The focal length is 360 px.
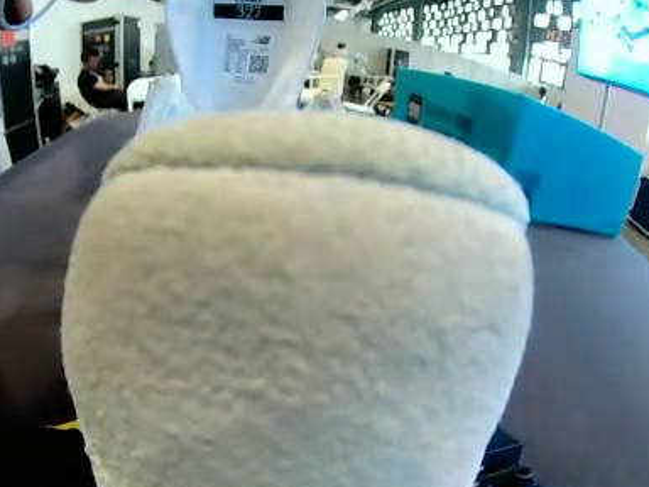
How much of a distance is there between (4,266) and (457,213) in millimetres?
286

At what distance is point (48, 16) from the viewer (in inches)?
91.54

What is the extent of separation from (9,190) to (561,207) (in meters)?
0.684

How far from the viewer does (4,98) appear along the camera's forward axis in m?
1.659

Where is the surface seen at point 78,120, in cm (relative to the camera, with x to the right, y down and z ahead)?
(-248.8, -137.7, 292.5)

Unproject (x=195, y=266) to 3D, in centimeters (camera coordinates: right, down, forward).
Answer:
(-1.2, 0.2, 3.2)

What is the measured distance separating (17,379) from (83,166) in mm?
349

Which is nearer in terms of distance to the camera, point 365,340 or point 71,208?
point 365,340

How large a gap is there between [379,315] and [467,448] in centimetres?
2.3

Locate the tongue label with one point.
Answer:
(245, 41)

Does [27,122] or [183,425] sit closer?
[183,425]

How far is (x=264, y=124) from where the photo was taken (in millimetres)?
35

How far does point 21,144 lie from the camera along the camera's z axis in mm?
1967

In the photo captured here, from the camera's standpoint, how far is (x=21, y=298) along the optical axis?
15.9 cm

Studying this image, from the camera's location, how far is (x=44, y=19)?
2275 millimetres

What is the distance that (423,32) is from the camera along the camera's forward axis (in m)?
5.813

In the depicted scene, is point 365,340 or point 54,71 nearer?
point 365,340

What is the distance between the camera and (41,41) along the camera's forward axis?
2.309m
